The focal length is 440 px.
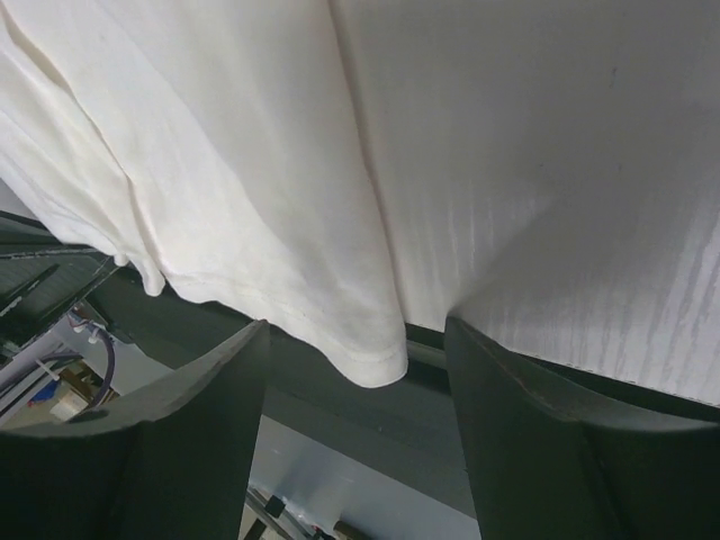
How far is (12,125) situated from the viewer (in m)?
0.18

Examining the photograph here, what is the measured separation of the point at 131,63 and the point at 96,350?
1.844 ft

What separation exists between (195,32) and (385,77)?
0.174ft

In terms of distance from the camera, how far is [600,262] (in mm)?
98

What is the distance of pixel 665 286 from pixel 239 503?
11.2cm

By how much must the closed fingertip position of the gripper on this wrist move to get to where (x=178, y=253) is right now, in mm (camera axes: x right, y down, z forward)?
(-84, -28, 54)

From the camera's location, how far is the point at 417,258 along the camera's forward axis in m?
0.13

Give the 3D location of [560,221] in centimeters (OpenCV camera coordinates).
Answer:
(4.4, -1.2, 9.6)

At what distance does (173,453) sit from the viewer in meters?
0.07

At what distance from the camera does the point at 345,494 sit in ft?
1.28

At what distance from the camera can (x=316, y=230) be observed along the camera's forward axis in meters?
0.14

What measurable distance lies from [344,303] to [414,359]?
48 millimetres

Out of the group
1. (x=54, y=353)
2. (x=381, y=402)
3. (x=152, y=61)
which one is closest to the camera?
(x=152, y=61)

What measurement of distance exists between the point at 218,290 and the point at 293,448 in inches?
8.73

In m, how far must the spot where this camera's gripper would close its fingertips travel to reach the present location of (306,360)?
0.09

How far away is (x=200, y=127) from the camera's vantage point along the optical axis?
13.6 cm

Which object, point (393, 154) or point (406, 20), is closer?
point (406, 20)

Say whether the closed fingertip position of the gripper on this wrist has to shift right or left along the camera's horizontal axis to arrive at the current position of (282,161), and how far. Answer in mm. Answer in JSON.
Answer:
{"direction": "left", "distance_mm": 21}

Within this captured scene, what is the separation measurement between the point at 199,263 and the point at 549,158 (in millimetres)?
158

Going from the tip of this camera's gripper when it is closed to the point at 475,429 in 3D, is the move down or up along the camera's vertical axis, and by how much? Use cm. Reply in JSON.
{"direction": "down", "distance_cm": 2.2}

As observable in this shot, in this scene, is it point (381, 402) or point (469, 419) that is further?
point (381, 402)

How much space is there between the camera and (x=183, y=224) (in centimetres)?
18.4

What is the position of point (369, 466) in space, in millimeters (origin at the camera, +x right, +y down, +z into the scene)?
(5, 125, 287)

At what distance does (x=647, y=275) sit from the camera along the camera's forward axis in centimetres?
9.4

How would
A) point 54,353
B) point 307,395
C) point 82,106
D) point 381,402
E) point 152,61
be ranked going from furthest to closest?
point 54,353
point 307,395
point 381,402
point 82,106
point 152,61

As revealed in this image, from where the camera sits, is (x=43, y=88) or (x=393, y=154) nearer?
(x=393, y=154)

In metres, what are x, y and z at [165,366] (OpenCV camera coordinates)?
(-0.187, 0.086, 0.417)
